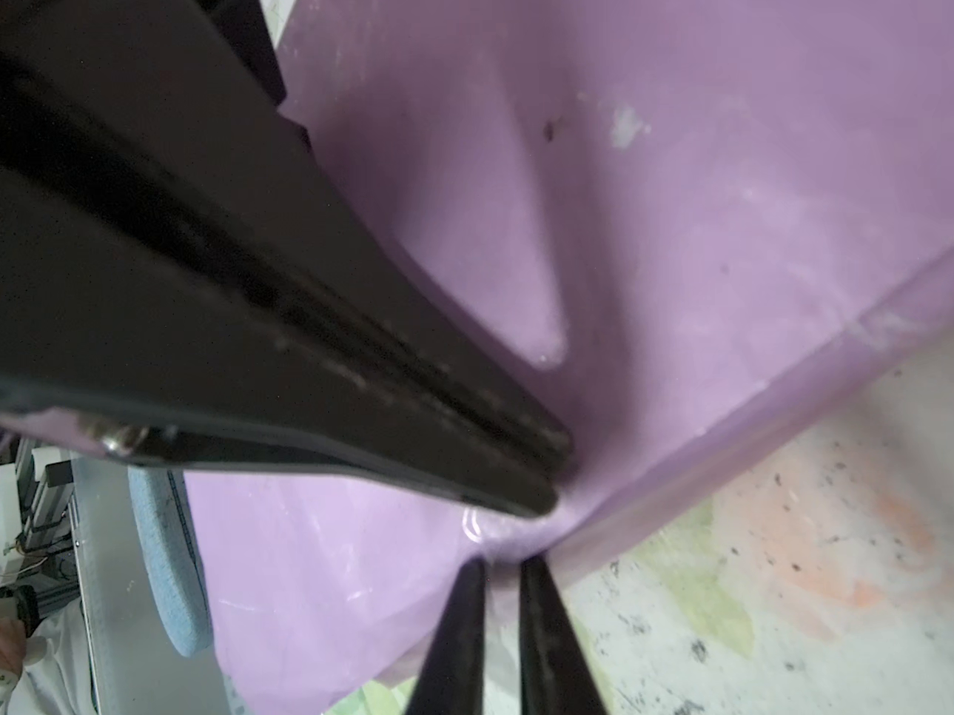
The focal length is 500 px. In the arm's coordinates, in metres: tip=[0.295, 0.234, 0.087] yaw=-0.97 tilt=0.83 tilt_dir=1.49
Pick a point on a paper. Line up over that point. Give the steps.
Paper: at (765, 102)
Going straight down, the gripper lands at: (496, 589)
Error right in the picture: about 0.049 m
Error up in the picture: about 0.072 m
Picture right, in the arm's axes = (cos(yaw), sin(yaw)) = (cos(-0.97), sin(-0.97)) = (0.565, -0.825)
Picture up, in the arm's axes = (-sin(yaw), cos(yaw)) = (0.825, 0.565)
Move = error right * picture right + error up * picture up = 0.049 * (0.565, -0.825) + 0.072 * (0.825, 0.565) = (0.087, 0.000) m
Goal = tip + move = (0.295, 0.234) + (0.087, 0.000) = (0.382, 0.234) m
Distance to move = sqrt(0.087^2 + 0.000^2) = 0.087 m
Lined up before the move (within 0.02 m)? 0.087 >= 0.02, so no
